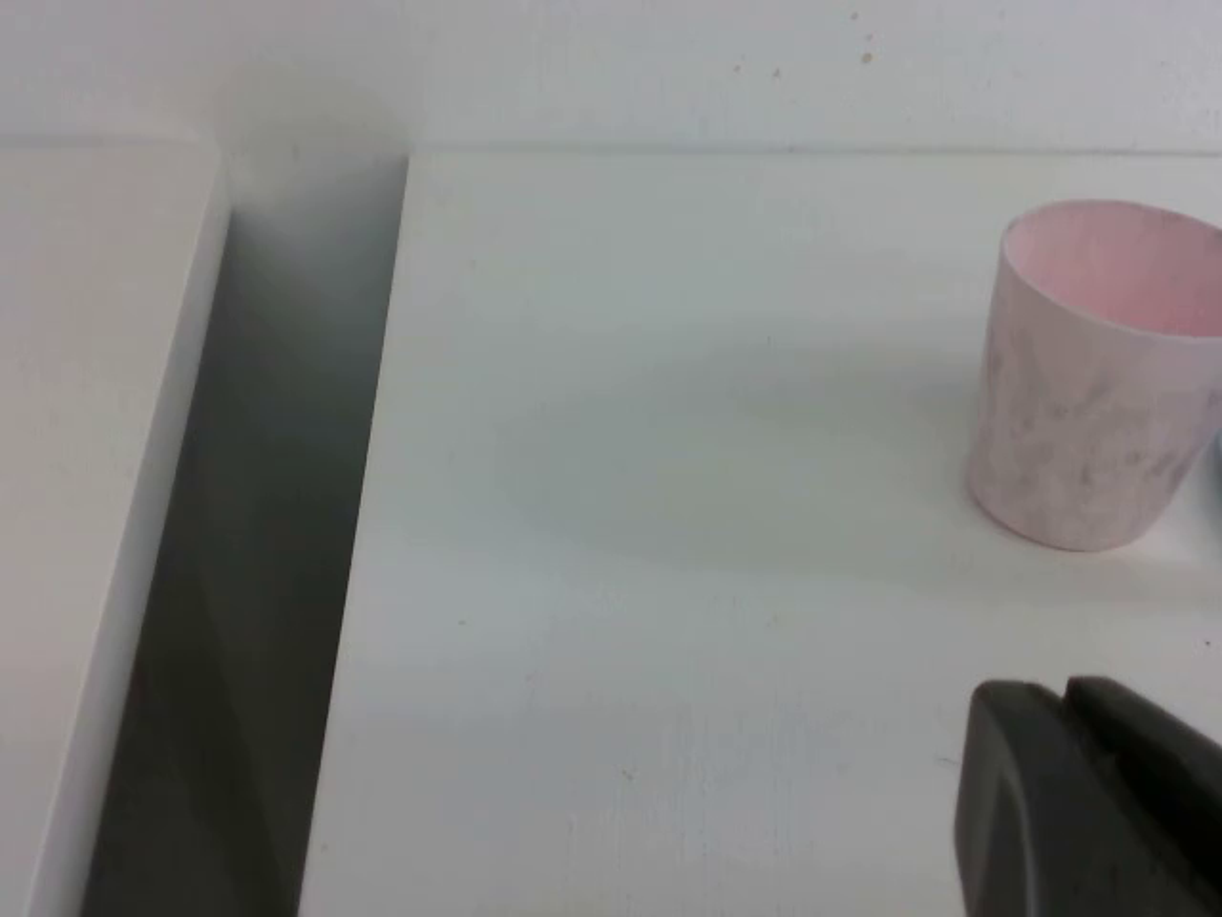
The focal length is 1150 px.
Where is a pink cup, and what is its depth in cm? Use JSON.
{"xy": [1098, 371], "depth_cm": 30.5}
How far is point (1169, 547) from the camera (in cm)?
36.0
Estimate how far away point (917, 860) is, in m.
0.272
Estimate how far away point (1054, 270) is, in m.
0.350
